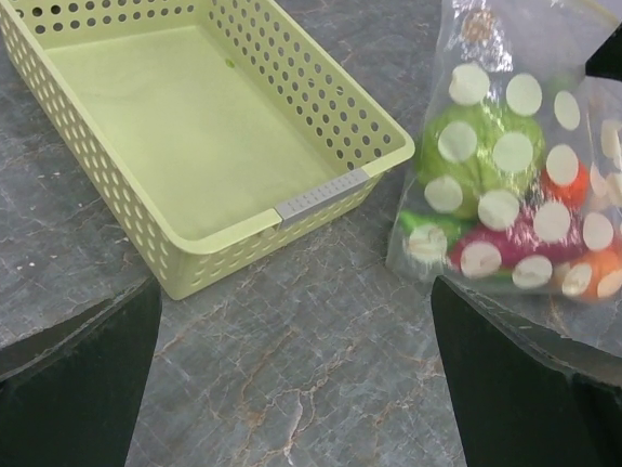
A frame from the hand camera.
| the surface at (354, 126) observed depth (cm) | 39.6 |
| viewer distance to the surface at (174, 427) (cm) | 27.2 |
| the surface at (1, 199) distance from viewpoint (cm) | 31.5 |
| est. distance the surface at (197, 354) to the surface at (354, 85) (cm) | 24.0 |
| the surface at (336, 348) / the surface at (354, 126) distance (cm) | 18.4 |
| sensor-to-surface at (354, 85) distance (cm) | 38.0 |
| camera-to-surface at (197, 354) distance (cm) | 30.0 |
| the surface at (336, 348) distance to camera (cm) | 33.6 |
